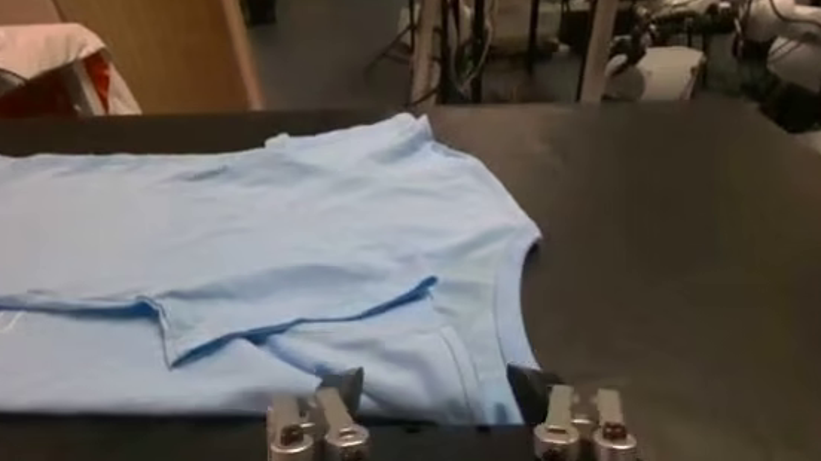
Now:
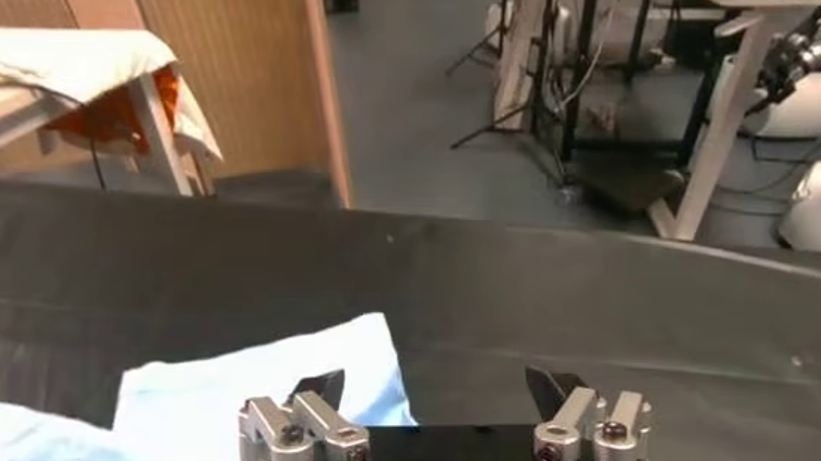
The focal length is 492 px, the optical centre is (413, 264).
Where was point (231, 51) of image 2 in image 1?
[153, 51]
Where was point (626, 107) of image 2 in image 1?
[528, 89]
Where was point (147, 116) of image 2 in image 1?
[82, 99]
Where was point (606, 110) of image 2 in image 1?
[509, 92]
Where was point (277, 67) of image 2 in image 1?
[200, 65]
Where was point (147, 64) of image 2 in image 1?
[80, 50]
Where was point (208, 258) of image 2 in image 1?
[163, 139]
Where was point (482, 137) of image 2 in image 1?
hidden
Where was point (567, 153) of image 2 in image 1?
hidden
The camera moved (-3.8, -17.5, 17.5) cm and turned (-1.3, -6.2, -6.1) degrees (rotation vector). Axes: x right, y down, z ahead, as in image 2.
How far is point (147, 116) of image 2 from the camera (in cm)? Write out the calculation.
In image 1: (82, 99)
Lens distortion: small
With the camera's turn undone = (82, 99) rotated by (1.3, 6.2, 6.1) degrees = (170, 67)
Parallax in y = 67 − 116 = -49 px
Pixels from centre = 67 − 264 = -197 px
Depth = (focal length × move down − pixels from centre × move ahead) / parallax = (492 × (-17.5) − (-197) × 17.5) / (-49) = (-8610 − (-3447.5)) / (-49) = -5162.5 / (-49) = 105.4 cm
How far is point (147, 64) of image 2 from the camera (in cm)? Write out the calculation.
In image 1: (80, 50)
Lens distortion: small
With the camera's turn undone = (80, 50) rotated by (1.3, 6.2, 6.1) degrees = (173, 20)
Parallax in y = 20 − 64 = -44 px
Pixels from centre = 20 − 264 = -244 px
Depth = (focal length × move down − pixels from centre × move ahead) / parallax = (492 × (-17.5) − (-244) × 17.5) / (-44) = (-8610 − (-4270)) / (-44) = -4340 / (-44) = 98.6 cm
